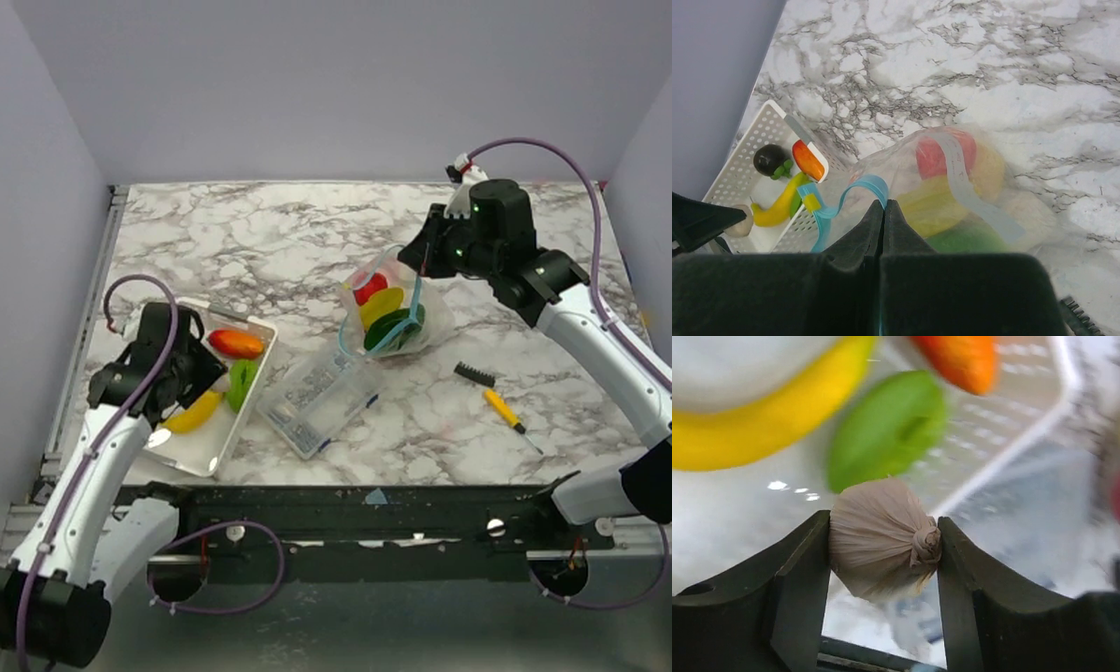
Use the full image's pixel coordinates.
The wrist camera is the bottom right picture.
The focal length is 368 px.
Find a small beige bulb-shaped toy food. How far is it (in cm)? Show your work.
Pixel: (881, 549)
Endpoints: (873, 481), (895, 599)
Size in the image = √((895 - 873)² + (599 - 481)²) = 120 px
Physical size ≈ 4.3 cm
Depth = focal length × physical size / size in the image = 368 × 4.3 / 120 = 13.2 cm
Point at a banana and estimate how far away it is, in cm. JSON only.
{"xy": [736, 418], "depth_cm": 19.8}
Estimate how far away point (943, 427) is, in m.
0.236
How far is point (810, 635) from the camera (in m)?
0.107
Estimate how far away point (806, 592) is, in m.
0.103
